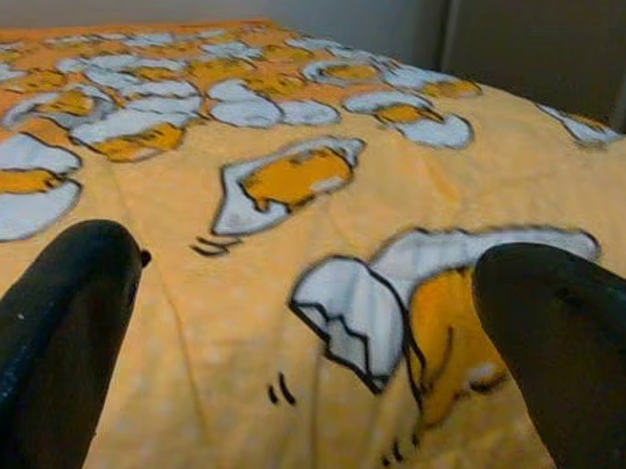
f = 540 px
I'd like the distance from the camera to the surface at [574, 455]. 8.3 cm
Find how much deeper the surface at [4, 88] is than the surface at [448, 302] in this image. 39.1 cm
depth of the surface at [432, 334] 45.8 cm
